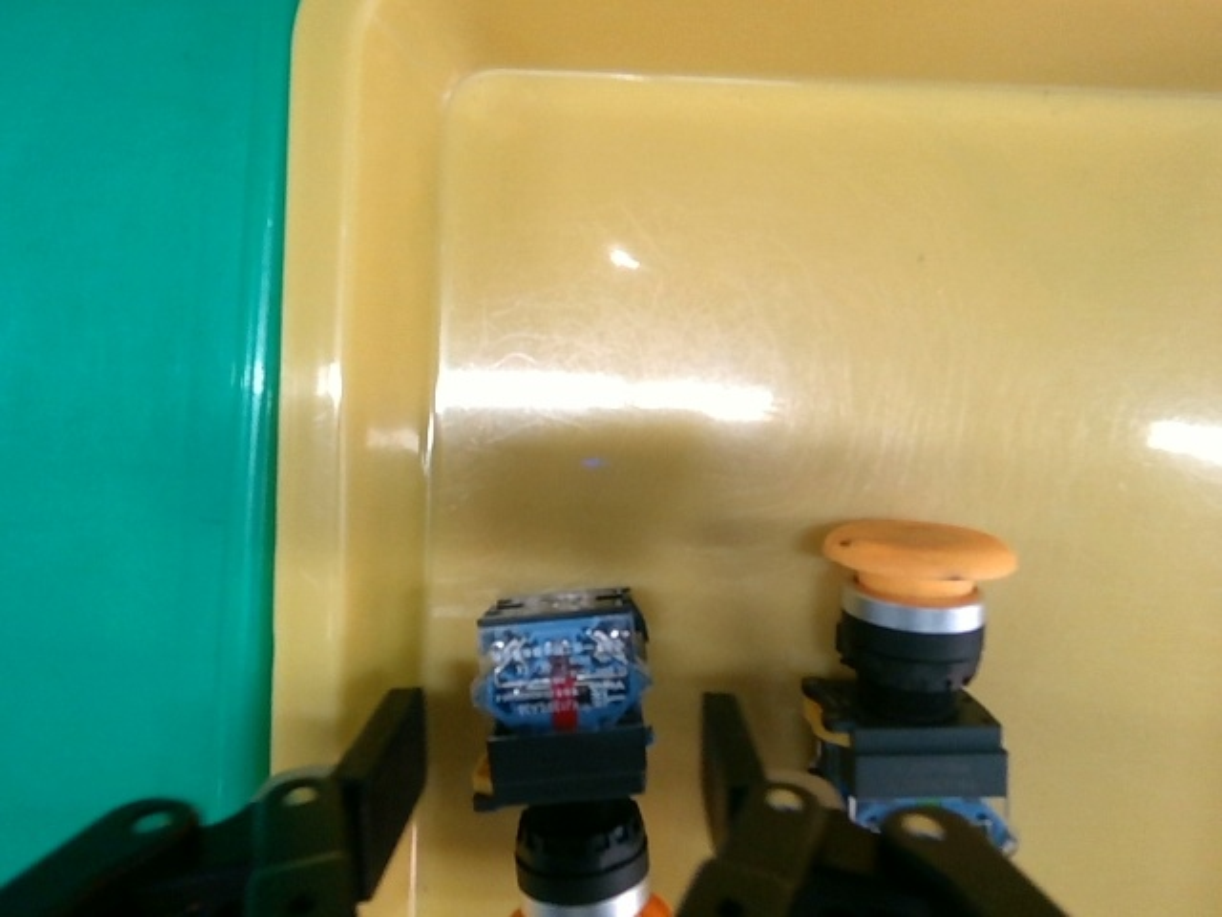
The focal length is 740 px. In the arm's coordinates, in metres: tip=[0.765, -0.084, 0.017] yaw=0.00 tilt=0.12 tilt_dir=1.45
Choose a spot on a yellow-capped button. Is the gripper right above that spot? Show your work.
Yellow-capped button: at (558, 734)
Spot straight below the gripper: (567, 730)
Offset right in the picture ≈ -0.001 m
Offset up in the picture ≈ 0.005 m
Picture right, in the arm's axes = (cos(yaw), sin(yaw)) = (cos(0.00), sin(0.00)) = (1.000, 0.000)
Picture up, in the arm's axes = (-sin(yaw), cos(yaw)) = (0.000, 1.000)
Move = offset right × picture right + offset up × picture up = -0.001 × (1.000, 0.000) + 0.005 × (0.000, 1.000) = (-0.001, 0.005) m
Goal = tip + move = (0.765, -0.084) + (-0.001, 0.005) = (0.764, -0.079) m
Distance to move = √((-0.001)² + 0.005²) = 0.005 m
Lined up (within 0.02 m)? 0.005 < 0.02, so yes
